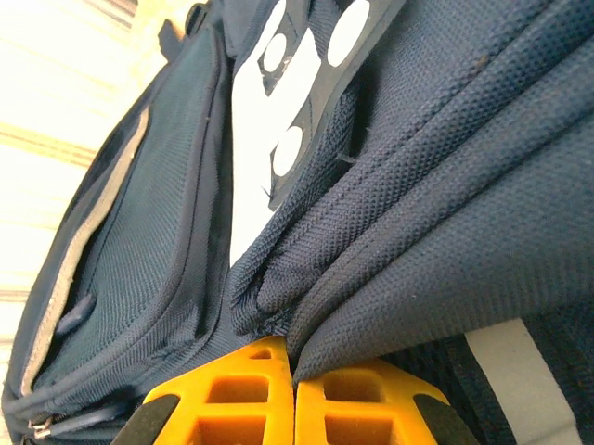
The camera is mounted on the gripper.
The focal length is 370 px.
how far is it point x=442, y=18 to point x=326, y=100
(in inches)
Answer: The vector from point x=442, y=18 to point x=326, y=100 has a length of 1.1 inches.
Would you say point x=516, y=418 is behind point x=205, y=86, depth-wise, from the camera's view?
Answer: No.
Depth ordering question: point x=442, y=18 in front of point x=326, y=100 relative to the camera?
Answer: Yes.
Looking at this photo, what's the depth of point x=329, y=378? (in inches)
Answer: In this image, the depth of point x=329, y=378 is roughly 2.8 inches.
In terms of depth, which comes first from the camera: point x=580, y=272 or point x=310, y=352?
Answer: Between point x=580, y=272 and point x=310, y=352, the one more in the foreground is point x=580, y=272.
